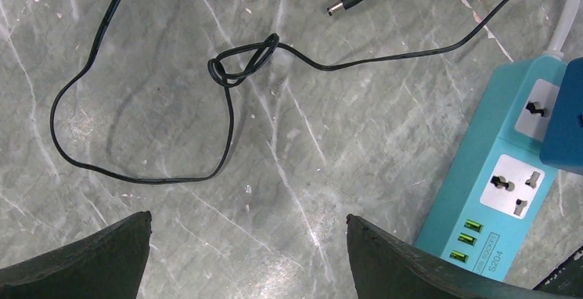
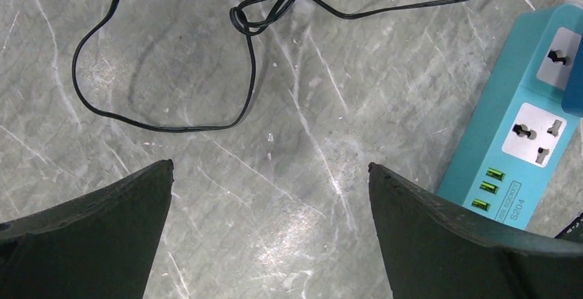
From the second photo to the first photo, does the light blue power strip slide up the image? no
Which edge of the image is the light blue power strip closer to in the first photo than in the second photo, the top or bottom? bottom
